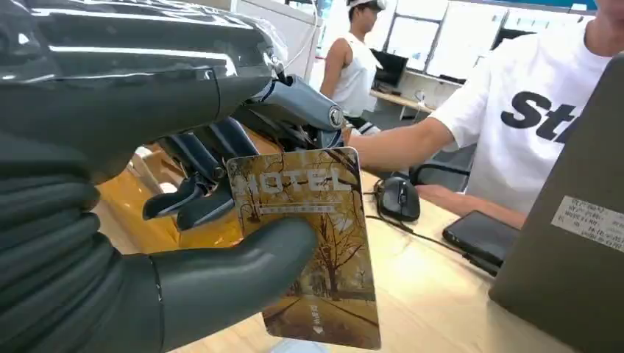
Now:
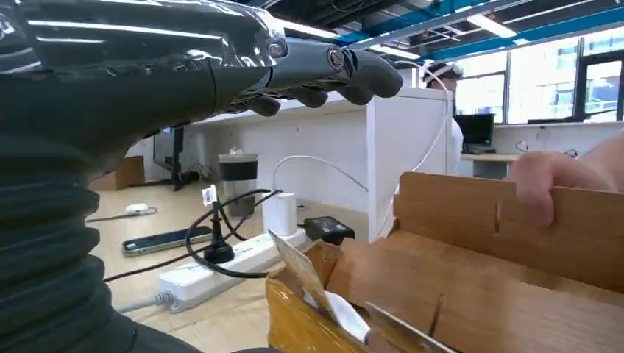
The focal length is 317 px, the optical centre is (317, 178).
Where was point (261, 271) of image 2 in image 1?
hidden
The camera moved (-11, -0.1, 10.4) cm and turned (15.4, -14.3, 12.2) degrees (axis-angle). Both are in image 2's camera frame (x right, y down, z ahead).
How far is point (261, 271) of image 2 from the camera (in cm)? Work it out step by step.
Match in image 1: hidden, so can't triangulate
Estimated depth ≈ 41.7 cm
